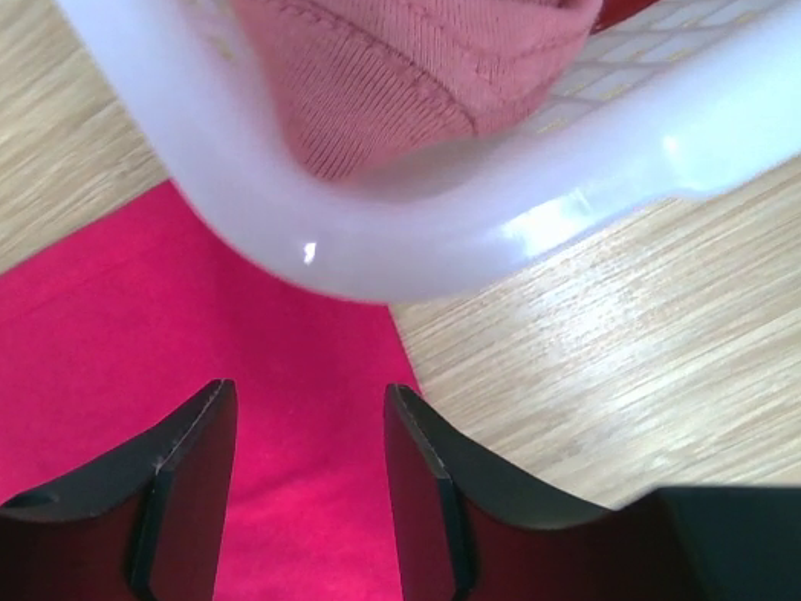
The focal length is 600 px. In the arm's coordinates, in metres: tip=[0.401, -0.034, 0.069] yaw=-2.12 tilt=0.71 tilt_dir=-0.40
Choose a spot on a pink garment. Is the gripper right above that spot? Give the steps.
Pink garment: pixel (445, 72)
Going straight down, the gripper lands at: (328, 354)
Offset right in the image ≈ 0.028 m
Offset up in the image ≈ 0.067 m
Image right, in the arm's axes = (cos(yaw), sin(yaw)) = (cos(-2.12), sin(-2.12)) = (-0.522, -0.853)
Image up, in the arm's axes = (-sin(yaw), cos(yaw)) = (0.853, -0.522)
Move = offset right × image right + offset up × image up = 0.028 × (-0.522, -0.853) + 0.067 × (0.853, -0.522) = (0.043, -0.059) m
Target = tip + move = (0.401, -0.034) + (0.043, -0.059) = (0.444, -0.093) m
Distance to move = √(0.043² + (-0.059)²) = 0.073 m
Lined up (within 0.02 m)? 0.073 ≥ 0.02, so no
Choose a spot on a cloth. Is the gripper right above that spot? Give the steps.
Cloth: pixel (78, 347)
Going straight down, the gripper lands at: (328, 354)
Offset right in the image ≈ -0.088 m
Offset up in the image ≈ 0.000 m
Image right, in the arm's axes = (cos(yaw), sin(yaw)) = (cos(-2.12), sin(-2.12)) = (-0.522, -0.853)
Image up, in the arm's axes = (-sin(yaw), cos(yaw)) = (0.853, -0.522)
Move = offset right × image right + offset up × image up = -0.088 × (-0.522, -0.853) + 0.000 × (0.853, -0.522) = (0.046, 0.075) m
Target = tip + move = (0.401, -0.034) + (0.046, 0.075) = (0.447, 0.041) m
Distance to move = √(0.046² + 0.075²) = 0.088 m
Lined up (within 0.02 m)? 0.088 ≥ 0.02, so no
